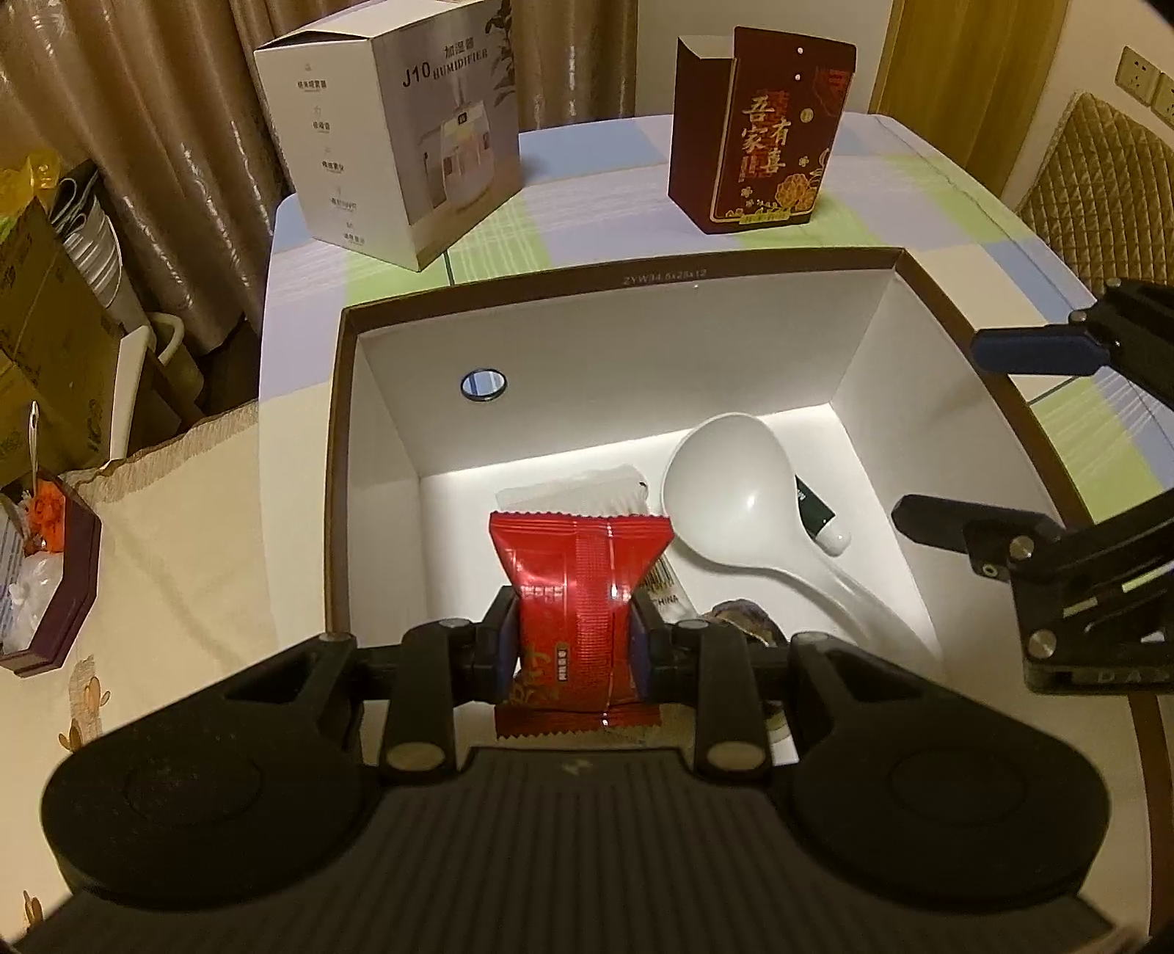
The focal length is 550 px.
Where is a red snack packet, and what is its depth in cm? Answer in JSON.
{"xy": [580, 588], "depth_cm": 13.8}
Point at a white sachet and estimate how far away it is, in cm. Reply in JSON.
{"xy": [580, 496], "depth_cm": 26.9}
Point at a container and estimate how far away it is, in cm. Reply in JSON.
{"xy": [617, 276], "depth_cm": 20.0}
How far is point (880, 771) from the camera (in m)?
0.05
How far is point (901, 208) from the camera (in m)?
0.44
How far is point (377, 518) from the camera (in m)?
0.18
